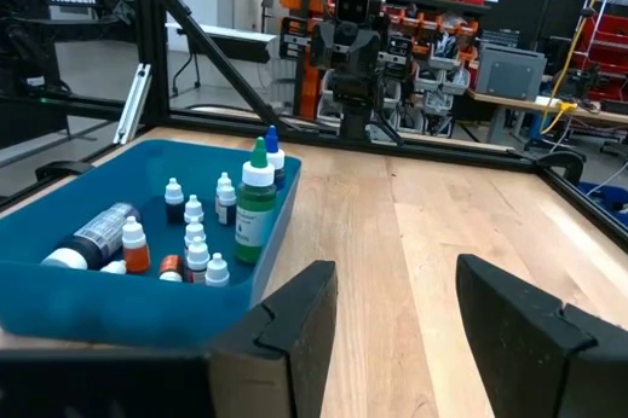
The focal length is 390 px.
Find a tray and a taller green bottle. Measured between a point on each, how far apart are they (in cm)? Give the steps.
Tray: at (50, 302), depth ≈ 23.2 cm
Taller green bottle: at (257, 190), depth ≈ 34.3 cm
Offset across the image ≈ 11.8 cm
Depth offset = 34.3 - 23.2 = 11.1 cm
Distance = √(offset across the image² + depth offset²) = √(11.8² + 11.1²) = 16.2 cm
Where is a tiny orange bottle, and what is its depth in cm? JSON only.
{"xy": [133, 237], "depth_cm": 31.3}
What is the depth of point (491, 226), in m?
0.517
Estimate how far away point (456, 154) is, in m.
0.744
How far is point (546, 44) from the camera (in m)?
3.487
